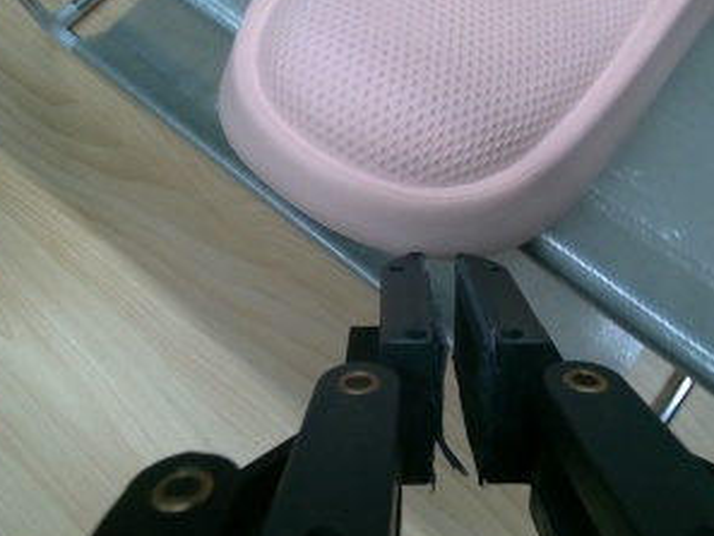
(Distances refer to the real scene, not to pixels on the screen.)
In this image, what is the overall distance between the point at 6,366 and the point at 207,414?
0.13 meters

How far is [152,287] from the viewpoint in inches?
12.97

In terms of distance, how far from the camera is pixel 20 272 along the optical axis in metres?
0.34

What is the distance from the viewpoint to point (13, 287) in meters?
0.34

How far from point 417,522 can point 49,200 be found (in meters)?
0.30

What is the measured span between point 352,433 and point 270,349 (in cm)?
25.7

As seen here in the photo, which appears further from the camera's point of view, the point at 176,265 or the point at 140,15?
the point at 140,15

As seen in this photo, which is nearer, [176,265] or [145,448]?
[145,448]

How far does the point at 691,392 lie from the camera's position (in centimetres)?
28.3

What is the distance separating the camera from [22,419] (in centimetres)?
31.4

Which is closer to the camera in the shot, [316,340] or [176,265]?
[316,340]

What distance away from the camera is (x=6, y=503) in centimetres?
30.1

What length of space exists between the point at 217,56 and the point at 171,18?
0.166 feet

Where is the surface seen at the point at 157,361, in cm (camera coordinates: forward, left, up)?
(31.6, 11.7, -5.5)

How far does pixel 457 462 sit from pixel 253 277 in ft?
0.53

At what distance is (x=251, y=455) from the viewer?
296 millimetres

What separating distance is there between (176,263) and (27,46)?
0.21m

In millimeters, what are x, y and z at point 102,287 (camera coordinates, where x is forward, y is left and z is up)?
(332, 156, -12)

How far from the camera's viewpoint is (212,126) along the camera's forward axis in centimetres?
35.5

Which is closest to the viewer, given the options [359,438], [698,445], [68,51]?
[359,438]

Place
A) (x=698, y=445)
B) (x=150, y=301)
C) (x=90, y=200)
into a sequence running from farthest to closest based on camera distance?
1. (x=90, y=200)
2. (x=150, y=301)
3. (x=698, y=445)

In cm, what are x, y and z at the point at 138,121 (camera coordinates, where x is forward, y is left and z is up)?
(36.4, 14.8, 10.0)

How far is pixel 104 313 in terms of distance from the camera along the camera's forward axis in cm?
32.7
